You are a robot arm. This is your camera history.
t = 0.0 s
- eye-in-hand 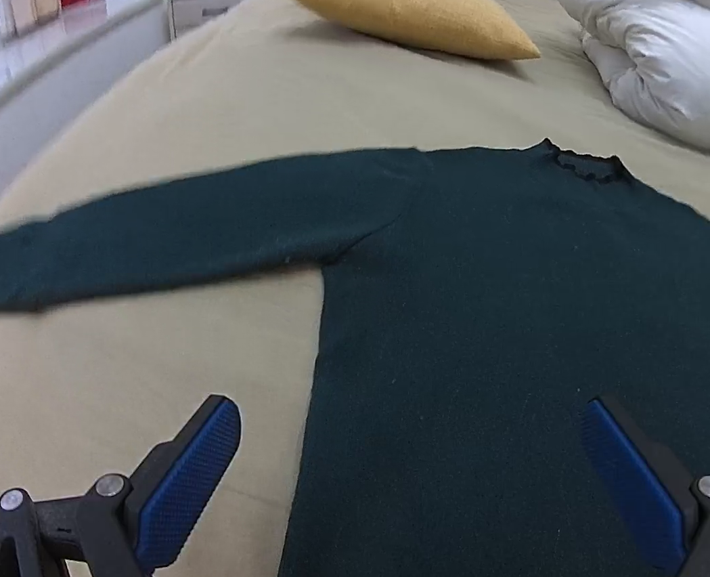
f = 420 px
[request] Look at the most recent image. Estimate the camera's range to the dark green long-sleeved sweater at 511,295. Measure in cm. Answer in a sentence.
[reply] That's 27.4 cm.
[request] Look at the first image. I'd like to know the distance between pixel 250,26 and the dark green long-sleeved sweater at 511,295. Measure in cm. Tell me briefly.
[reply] Roughly 72.4 cm.
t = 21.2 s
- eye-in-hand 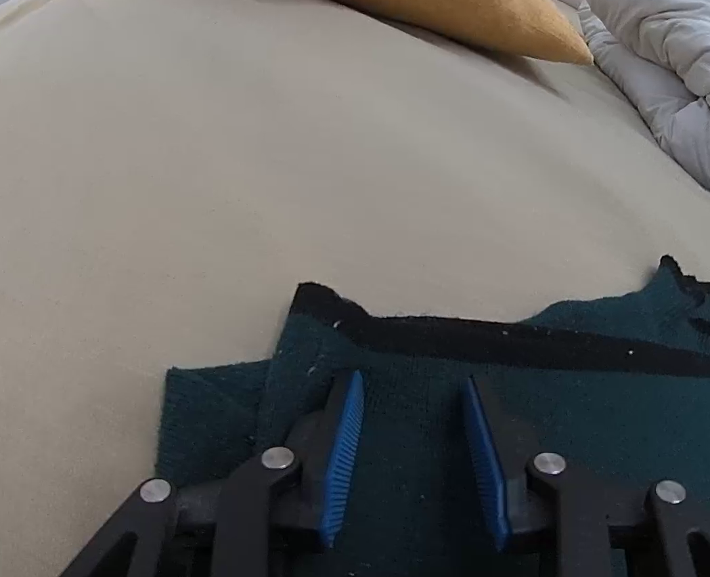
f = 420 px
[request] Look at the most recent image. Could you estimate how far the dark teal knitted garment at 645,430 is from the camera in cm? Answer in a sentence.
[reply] Its depth is about 12.4 cm.
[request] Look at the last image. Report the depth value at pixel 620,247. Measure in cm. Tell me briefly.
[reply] Depth: 19.8 cm.
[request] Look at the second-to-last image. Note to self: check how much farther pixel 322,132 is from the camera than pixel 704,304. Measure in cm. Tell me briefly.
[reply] Looks like 13.3 cm.
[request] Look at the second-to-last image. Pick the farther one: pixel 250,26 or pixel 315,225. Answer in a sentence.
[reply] Pixel 250,26 lies farther out.
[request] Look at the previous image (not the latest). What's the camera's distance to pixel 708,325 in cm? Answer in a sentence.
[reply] It's roughly 26.0 cm from the lens.
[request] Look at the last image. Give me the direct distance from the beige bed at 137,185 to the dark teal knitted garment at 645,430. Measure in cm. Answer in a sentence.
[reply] It's about 21.5 cm.
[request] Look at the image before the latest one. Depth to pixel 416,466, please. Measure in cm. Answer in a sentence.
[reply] I'd estimate 19.8 cm.
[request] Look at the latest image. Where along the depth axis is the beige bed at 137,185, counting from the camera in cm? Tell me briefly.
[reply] Somewhere near 14.2 cm.
